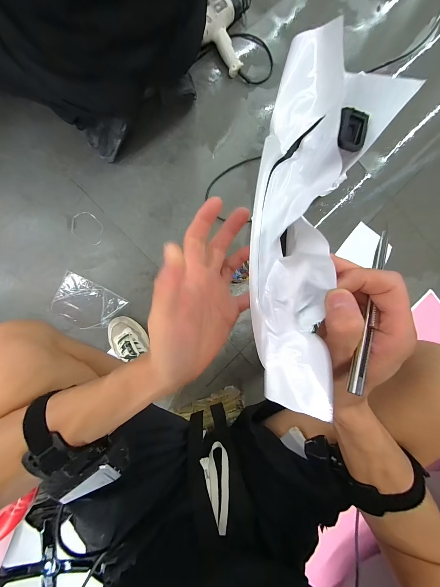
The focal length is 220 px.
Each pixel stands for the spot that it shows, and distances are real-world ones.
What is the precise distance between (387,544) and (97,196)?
0.956 metres

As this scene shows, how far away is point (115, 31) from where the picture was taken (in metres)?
0.381

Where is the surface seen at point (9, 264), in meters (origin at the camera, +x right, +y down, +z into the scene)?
(-0.647, -0.090, 0.689)

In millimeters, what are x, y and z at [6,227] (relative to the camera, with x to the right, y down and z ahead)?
(-663, -204, 694)

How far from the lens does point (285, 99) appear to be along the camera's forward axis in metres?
0.144

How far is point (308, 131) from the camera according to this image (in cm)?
14.3

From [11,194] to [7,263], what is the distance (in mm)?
217

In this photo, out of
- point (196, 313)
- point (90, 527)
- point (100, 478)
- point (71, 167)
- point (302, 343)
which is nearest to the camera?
point (302, 343)

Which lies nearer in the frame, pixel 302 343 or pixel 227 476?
pixel 302 343

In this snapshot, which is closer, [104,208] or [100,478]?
[100,478]

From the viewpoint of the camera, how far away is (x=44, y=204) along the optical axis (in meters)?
0.707

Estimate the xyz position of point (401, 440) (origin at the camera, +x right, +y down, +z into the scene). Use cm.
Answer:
(22.5, 18.2, 27.7)

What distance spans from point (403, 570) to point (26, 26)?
2.935ft

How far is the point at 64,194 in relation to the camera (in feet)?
2.340

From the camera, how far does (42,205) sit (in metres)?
0.705

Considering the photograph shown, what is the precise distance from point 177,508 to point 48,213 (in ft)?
2.773

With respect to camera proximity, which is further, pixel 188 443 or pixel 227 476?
pixel 188 443

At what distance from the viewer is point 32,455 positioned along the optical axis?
0.200 meters

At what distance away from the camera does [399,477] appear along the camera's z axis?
0.230 metres

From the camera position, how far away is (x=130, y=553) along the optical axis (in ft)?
1.113

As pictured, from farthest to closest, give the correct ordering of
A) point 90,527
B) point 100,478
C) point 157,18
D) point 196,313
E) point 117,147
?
point 117,147
point 157,18
point 90,527
point 100,478
point 196,313

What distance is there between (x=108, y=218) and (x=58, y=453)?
69.4 centimetres

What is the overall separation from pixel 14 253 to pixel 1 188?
0.204m
